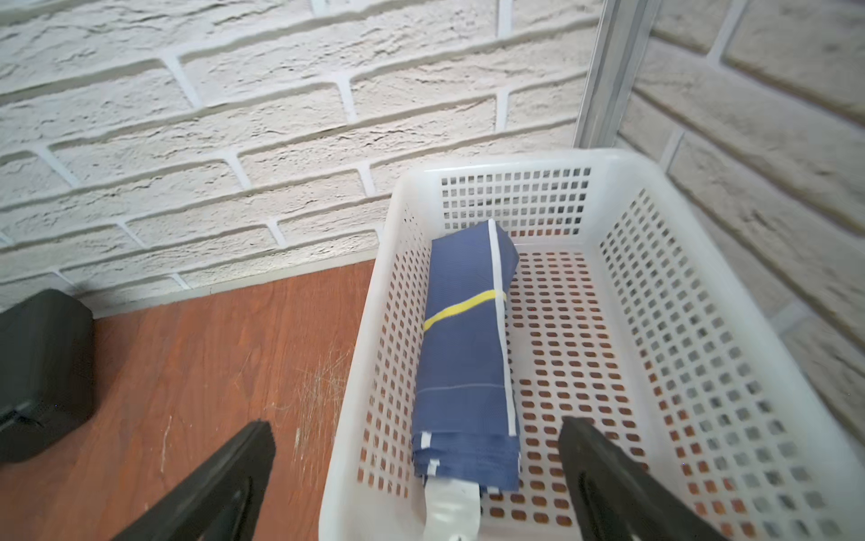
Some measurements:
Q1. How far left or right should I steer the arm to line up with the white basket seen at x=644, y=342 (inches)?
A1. Probably 7.9 inches right.

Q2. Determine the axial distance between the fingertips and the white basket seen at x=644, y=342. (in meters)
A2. It's 0.157 meters.

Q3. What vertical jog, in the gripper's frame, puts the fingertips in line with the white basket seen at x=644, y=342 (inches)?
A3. The gripper should go 3.6 inches down.

